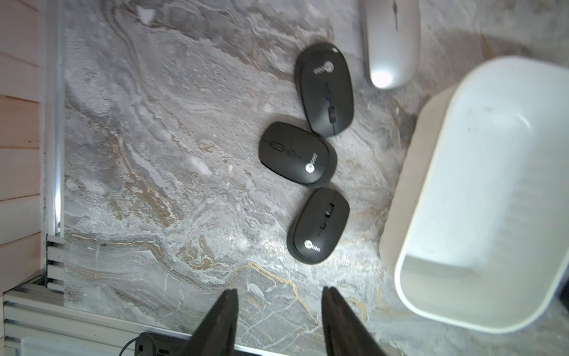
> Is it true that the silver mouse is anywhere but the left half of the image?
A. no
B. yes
B
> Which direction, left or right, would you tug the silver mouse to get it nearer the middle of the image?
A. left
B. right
A
